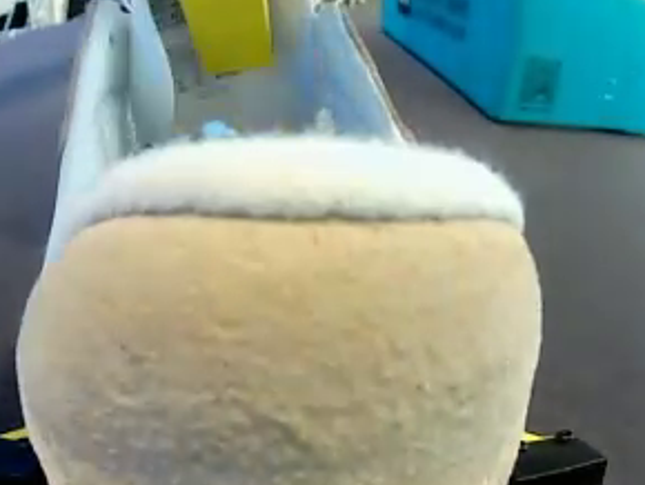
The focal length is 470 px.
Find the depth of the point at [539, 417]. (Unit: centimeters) 15.0 centimeters
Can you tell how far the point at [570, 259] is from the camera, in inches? 8.9 inches
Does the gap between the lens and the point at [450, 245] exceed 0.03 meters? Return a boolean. True
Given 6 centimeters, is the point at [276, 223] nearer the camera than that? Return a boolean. True
